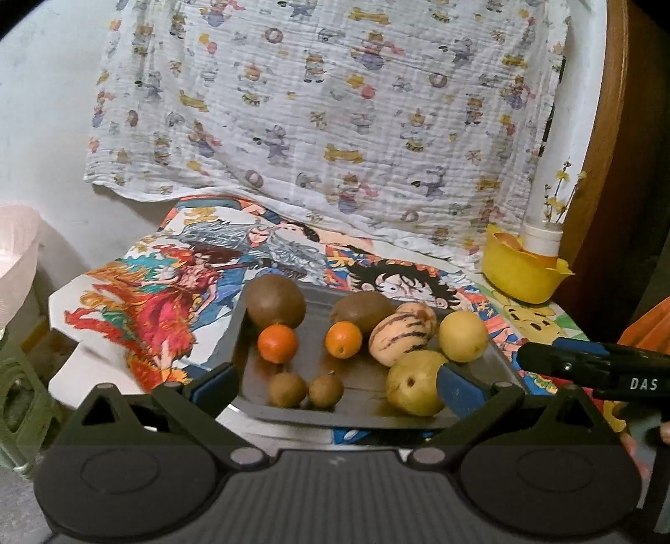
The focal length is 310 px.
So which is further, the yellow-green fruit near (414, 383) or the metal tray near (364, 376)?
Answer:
The metal tray.
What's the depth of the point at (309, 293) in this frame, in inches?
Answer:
14 inches.
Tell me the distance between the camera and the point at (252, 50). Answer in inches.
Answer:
17 inches.
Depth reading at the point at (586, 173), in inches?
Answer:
18 inches.
